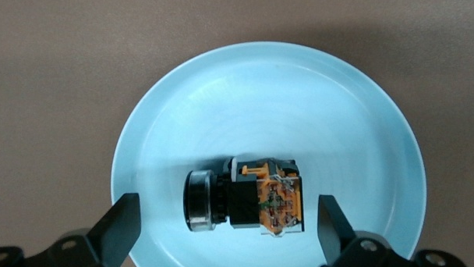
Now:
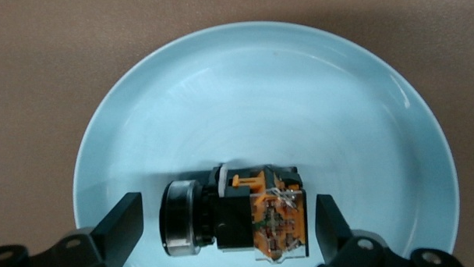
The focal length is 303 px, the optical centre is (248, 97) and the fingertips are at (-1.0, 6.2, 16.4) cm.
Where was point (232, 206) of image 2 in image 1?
[242, 190]
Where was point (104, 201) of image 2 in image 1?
[135, 187]
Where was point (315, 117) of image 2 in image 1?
[309, 118]
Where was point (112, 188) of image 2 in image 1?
[141, 177]
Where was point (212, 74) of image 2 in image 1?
[225, 83]
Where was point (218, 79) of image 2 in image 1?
[230, 87]
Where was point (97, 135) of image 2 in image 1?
[131, 133]
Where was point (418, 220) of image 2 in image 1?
[395, 205]
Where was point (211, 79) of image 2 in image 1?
[225, 87]
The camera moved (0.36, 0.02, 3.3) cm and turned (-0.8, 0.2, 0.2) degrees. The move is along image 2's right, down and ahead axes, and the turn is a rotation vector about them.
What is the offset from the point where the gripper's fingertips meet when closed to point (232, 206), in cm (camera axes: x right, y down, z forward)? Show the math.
Same point in image 1: (242, 190)
Lens distortion: small
Without the rotation = (242, 190) rotated by (0.8, -0.2, -0.2) degrees = (241, 185)
Disparity in y = 185 - 206 = -21 px
Pixels from centre = 185 - 97 = 88 px
Depth = (focal length * move down - pixels from centre * move ahead) / disparity = (303 * 0.02 - 88 * 3.3) / (-21) = (6.06 - 290.4) / (-21) = -284.34 / (-21) = 13.5 cm
Right of the camera = (x - centre x) * depth / focal length = (232 - 248) * 13.5 / 303 = -0.7 cm
Down from the camera = (y - centre y) * depth / focal length = (206 - 97) * 13.5 / 303 = 4.9 cm
Offset = (right, down, depth) - fingertips = (-0.7, 4.9, 13.5) - (-1.0, 6.2, 16.4) = (0.3, -1.3, -2.9) cm
Is that point where the fingertips would close? maybe
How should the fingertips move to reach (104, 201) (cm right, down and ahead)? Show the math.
Same point in image 1: (135, 187)
Lens distortion: small
Without the rotation = (135, 187) rotated by (0.8, -0.2, -0.2) degrees = (135, 183)
Disparity in x = 135 - 104 = 31 px
Pixels from centre = 135 - 248 = -113 px
Depth = (focal length * move right - pixels from centre * move ahead) / disparity = (303 * 0.36 - (-113) * 3.3) / 31 = (109.08 - (-372.9)) / 31 = 481.98 / 31 = 15.5 cm
Right of the camera = (x - centre x) * depth / focal length = (104 - 248) * 15.5 / 303 = -7.4 cm
Down from the camera = (y - centre y) * depth / focal length = (201 - 97) * 15.5 / 303 = 5.3 cm
Offset = (right, down, depth) - fingertips = (-7.4, 5.3, 15.5) - (-1.0, 6.2, 16.4) = (-6.4, -0.9, -0.9) cm
Is that point where the fingertips would close? no
